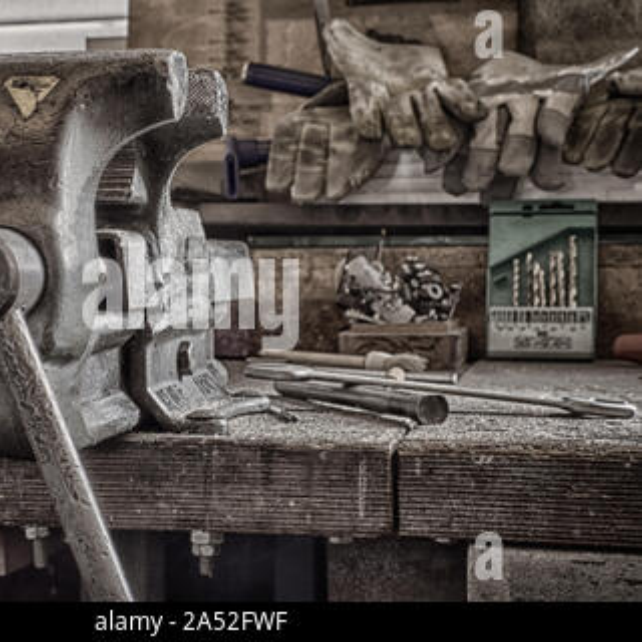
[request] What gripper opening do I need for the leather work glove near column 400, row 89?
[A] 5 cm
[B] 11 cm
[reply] B
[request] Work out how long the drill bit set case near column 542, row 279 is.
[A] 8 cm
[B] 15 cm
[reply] B
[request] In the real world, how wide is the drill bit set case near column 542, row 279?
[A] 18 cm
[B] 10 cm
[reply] B
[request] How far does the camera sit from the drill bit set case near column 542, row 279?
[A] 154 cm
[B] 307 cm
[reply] A
